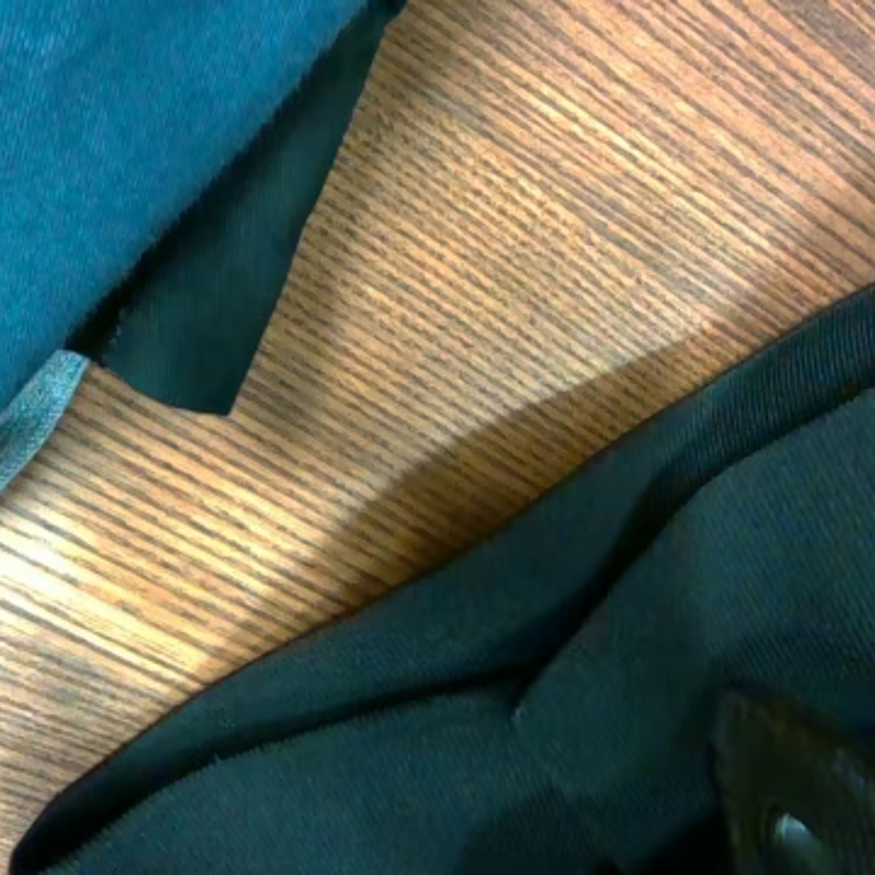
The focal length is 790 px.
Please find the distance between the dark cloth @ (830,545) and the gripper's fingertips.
8.9 cm
